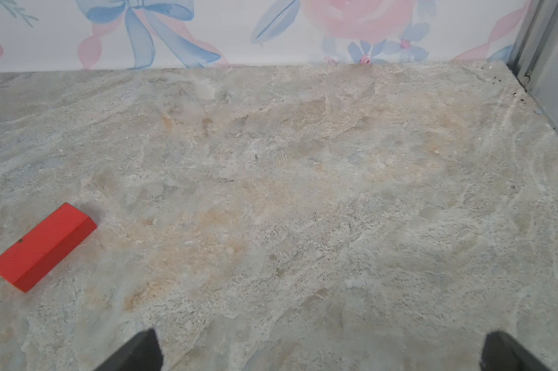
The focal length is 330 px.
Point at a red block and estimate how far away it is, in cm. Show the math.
Position in the image: (49, 242)
Edges: (30, 231), (58, 262)
Size in the image = √((58 - 30)² + (262 - 231)²) = 42 px
Physical size ≈ 3.2 cm
Distance = focal length · physical size / size in the image = 330 · 3.2 / 42 = 25.1 cm
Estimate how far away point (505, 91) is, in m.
0.41
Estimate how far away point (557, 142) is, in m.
0.34
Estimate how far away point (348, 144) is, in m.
0.35
